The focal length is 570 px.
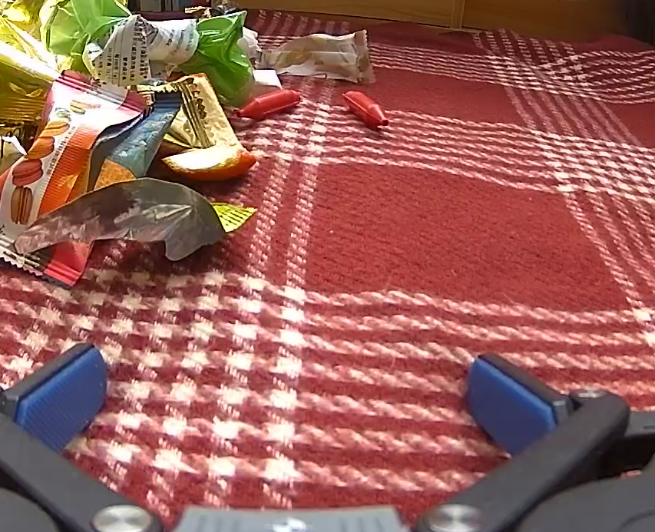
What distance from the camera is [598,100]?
1.270 feet

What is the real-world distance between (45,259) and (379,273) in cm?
11.5

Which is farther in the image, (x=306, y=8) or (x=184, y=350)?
(x=306, y=8)

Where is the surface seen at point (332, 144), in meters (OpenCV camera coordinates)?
(0.002, -0.059, 0.273)

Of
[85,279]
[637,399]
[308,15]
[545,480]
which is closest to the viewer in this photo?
[545,480]

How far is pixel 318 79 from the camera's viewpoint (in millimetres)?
349

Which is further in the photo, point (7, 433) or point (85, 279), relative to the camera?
point (85, 279)

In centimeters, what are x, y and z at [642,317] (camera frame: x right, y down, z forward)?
(11.3, 2.0, 18.3)

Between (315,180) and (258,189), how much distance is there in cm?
2.7

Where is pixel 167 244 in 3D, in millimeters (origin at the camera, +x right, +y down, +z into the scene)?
(-53, -7, 185)

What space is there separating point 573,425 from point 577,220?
0.180 metres

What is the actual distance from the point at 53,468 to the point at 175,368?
0.088m

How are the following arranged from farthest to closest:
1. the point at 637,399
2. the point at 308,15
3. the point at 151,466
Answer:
1. the point at 308,15
2. the point at 637,399
3. the point at 151,466

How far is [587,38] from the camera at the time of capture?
0.528m

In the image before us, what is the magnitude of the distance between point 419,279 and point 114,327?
101 mm

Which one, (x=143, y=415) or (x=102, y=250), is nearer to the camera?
(x=143, y=415)

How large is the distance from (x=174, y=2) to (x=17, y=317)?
50.3 centimetres

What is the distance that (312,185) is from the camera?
243 millimetres

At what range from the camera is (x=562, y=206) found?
0.812 feet

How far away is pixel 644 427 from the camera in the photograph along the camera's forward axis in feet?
0.261

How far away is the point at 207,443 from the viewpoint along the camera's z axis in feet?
0.436

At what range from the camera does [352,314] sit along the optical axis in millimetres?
178

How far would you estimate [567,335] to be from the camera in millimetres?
175
